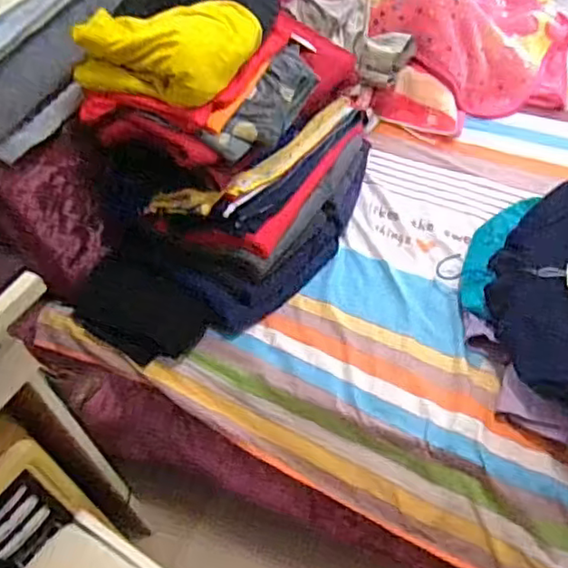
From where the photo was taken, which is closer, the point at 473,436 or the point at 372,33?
the point at 473,436

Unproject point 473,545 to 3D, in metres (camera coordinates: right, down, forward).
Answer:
(0.285, 0.394, 0.909)

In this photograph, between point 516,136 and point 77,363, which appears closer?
point 77,363

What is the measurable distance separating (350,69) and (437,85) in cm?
29.6

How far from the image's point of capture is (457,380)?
96.8 centimetres

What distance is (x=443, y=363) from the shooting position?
0.99 meters

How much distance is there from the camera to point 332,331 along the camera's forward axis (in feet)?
3.51

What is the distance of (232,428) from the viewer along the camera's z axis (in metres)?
1.06

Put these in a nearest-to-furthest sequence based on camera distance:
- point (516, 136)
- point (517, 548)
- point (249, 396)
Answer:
point (517, 548), point (249, 396), point (516, 136)

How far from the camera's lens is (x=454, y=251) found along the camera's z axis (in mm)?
1116

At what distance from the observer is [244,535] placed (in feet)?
3.78

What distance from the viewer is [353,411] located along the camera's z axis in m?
0.98

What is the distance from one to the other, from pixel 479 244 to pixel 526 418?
341 mm

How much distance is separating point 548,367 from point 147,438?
2.343ft

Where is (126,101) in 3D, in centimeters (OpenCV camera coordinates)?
(-22.9, -26.9, 94.5)

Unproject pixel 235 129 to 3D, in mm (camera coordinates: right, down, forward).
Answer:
(-71, -234, 967)

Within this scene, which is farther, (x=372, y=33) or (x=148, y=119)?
(x=372, y=33)

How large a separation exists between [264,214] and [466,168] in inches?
21.44

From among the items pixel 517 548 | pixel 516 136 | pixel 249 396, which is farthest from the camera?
pixel 516 136

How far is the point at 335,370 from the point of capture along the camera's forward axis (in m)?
1.03

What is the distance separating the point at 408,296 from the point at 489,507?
376 millimetres

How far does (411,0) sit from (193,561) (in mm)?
1262

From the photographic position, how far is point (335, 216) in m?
1.16
